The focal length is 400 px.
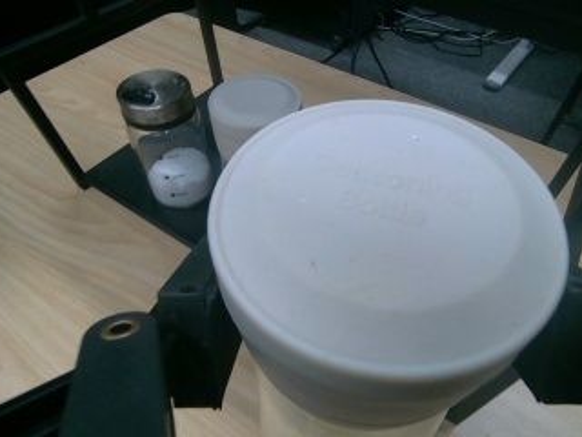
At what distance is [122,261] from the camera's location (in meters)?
0.334

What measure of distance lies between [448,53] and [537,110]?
0.517 metres

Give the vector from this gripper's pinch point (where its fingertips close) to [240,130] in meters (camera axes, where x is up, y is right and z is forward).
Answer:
(0.058, -0.046, 0.111)

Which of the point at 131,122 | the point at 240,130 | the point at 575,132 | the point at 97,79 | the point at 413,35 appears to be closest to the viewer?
the point at 240,130

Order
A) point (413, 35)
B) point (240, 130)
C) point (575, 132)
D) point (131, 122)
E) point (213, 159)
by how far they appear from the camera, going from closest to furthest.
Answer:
point (240, 130) < point (131, 122) < point (213, 159) < point (575, 132) < point (413, 35)

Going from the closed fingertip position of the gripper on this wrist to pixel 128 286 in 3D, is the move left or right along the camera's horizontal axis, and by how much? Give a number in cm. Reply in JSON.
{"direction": "left", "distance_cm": 14.4}

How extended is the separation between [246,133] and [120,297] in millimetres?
174

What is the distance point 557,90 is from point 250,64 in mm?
1648

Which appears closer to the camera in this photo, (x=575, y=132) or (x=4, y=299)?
(x=4, y=299)

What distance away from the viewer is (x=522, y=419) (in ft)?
0.791

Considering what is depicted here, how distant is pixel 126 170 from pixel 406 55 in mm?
1727

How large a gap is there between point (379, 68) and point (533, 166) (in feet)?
4.853

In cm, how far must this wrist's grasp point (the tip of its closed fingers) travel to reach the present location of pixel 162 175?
25.0

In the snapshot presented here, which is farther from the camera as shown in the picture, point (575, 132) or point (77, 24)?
point (575, 132)

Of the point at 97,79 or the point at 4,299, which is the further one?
the point at 97,79

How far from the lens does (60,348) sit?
0.945ft

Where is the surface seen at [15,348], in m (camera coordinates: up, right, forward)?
(-0.090, -0.190, 0.290)

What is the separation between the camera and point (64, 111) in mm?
466

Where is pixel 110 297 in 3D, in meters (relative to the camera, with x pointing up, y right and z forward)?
(-0.060, -0.137, 0.313)

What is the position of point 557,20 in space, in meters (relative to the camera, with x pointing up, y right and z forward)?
(0.115, 0.155, 0.216)

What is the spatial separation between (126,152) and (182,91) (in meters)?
0.140

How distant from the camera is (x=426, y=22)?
1.962 meters

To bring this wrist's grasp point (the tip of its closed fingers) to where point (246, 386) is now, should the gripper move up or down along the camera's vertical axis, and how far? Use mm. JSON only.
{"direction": "down", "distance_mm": 103}

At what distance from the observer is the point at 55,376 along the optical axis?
0.276 meters

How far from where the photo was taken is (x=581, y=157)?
0.274 metres

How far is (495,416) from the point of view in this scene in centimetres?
24.3

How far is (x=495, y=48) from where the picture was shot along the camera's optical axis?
1.833m
